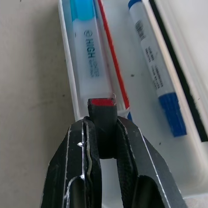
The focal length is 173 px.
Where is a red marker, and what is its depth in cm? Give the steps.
Pixel: (102, 114)
Edges: (101, 98), (107, 158)
Span in pixels = sqrt((107 - 101)^2 + (158 - 98)^2) = 60 px
True span ≈ 3.1 cm
Distance from the camera = focal length * true span / span in pixels = 173 * 3.1 / 60 = 8.9 cm
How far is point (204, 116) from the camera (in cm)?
12.2
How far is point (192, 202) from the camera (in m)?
0.109
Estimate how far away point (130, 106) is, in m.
0.137
